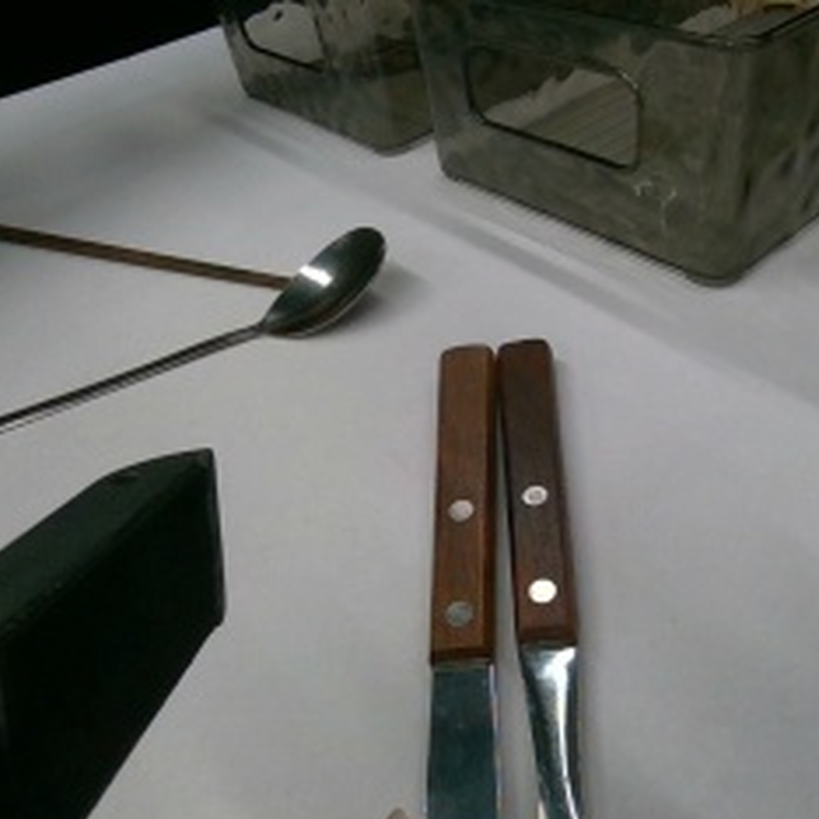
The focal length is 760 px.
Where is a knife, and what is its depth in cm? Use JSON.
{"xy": [544, 600], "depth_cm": 16.1}
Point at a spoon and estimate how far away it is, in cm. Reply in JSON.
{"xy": [334, 278], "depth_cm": 25.0}
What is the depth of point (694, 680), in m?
0.15
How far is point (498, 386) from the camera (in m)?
0.21
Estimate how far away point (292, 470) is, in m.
0.21
